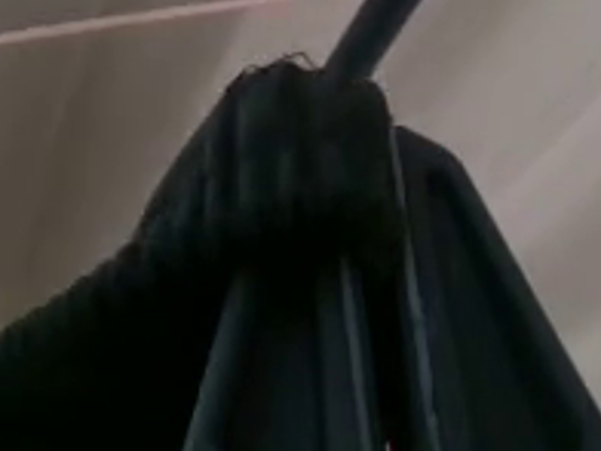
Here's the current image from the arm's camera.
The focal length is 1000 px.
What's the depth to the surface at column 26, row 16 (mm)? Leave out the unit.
723
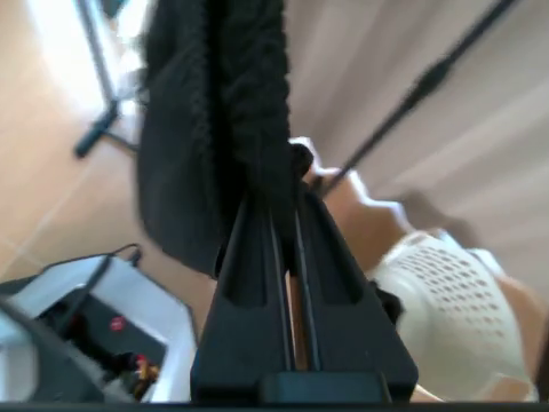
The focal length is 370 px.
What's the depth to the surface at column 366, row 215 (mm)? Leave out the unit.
1305
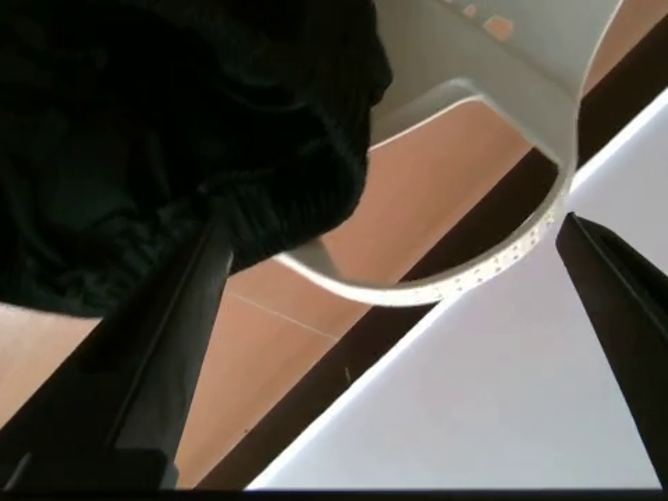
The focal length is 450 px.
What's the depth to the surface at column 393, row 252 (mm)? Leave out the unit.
643
